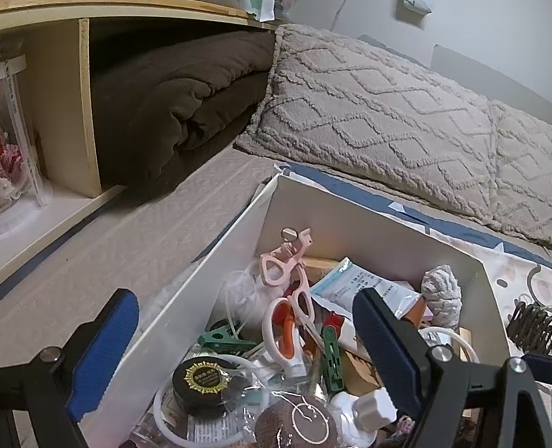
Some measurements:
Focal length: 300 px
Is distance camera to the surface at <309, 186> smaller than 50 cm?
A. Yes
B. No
A
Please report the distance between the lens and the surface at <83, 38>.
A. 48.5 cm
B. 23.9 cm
B
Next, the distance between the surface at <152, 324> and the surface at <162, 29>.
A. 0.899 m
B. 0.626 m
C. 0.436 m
B
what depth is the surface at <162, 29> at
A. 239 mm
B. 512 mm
B
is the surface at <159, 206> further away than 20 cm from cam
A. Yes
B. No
A
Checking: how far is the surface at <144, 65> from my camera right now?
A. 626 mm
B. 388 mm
B
